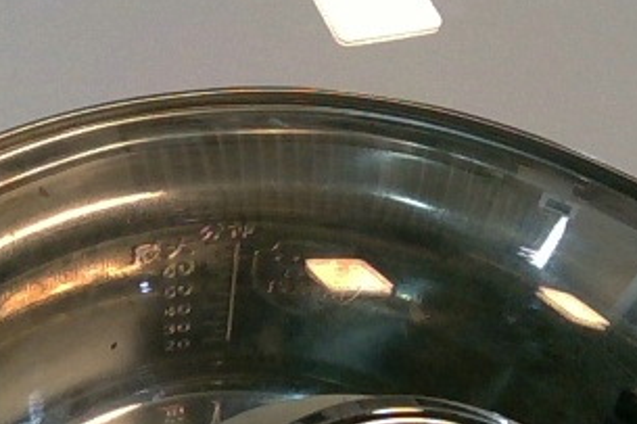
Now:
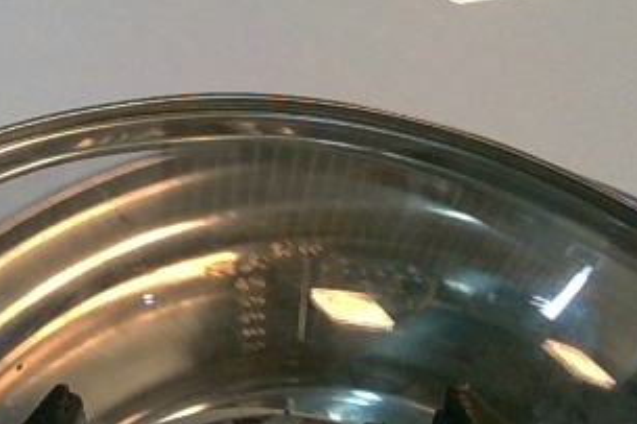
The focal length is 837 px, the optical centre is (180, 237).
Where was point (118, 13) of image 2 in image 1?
out of view
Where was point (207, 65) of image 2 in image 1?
[89, 71]
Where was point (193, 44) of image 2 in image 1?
[74, 50]
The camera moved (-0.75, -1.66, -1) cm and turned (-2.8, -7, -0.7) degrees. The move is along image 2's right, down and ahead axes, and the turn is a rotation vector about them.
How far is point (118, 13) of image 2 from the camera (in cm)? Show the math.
In image 1: out of view, so can't triangulate
Depth by eye ≈ 45.1 cm
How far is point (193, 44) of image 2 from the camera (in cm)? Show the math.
In image 1: (74, 50)
Lens distortion: small
Corrected for the turn = (74, 50) rotated by (2.8, 7, 0.7) degrees = (179, 7)
Shift in y = 7 - 44 = -37 px
Pixels from centre = 7 - 237 = -230 px
Depth = (focal length × move down - pixels from centre × move ahead) / shift = (837 × (-1.66) - (-230) × (-1)) / (-37) = (-1389.42 - 230) / (-37) = -1619.42 / (-37) = 43.8 cm
